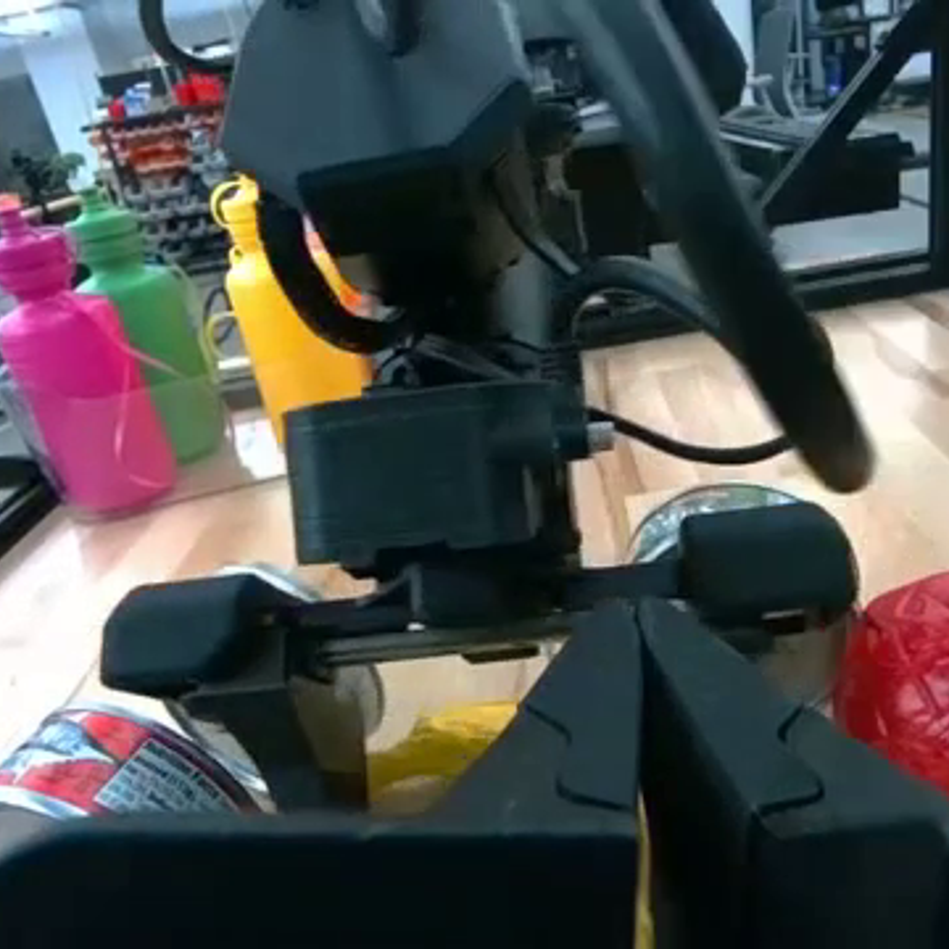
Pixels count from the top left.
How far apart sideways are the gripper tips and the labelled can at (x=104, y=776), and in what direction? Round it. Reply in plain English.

The arm's lateral step to align the jaws with the labelled can at (x=104, y=776) is 0.12 meters left.

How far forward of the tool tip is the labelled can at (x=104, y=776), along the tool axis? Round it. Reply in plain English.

Moving straight along its axis, the tool tip reaches the level of the labelled can at (x=104, y=776) after 0.08 meters.

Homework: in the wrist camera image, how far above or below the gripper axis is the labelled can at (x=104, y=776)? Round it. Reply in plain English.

The TCP, moving up or down in the tool frame to center on the labelled can at (x=104, y=776), needs to go 0.09 meters down.

